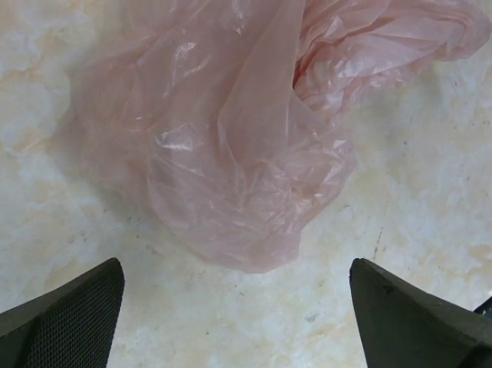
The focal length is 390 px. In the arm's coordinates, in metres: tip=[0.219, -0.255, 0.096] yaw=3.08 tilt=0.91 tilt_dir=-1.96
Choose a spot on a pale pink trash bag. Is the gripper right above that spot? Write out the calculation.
Pale pink trash bag: pixel (209, 106)
Spot straight below the gripper: (180, 248)
Error right in the image ~ -0.002 m
Error up in the image ~ 0.067 m
Image right, in the arm's axes = (cos(yaw), sin(yaw)) = (cos(3.08), sin(3.08)) = (-0.998, 0.062)
Image up, in the arm's axes = (-sin(yaw), cos(yaw)) = (-0.062, -0.998)
Move = error right * image right + error up * image up = -0.002 * (-0.998, 0.062) + 0.067 * (-0.062, -0.998) = (-0.002, -0.067) m
Target = tip + move = (0.219, -0.255) + (-0.002, -0.067) = (0.217, -0.322) m
Distance to move = sqrt((-0.002)**2 + (-0.067)**2) = 0.067 m
Lined up (within 0.02 m)? 0.067 >= 0.02, so no
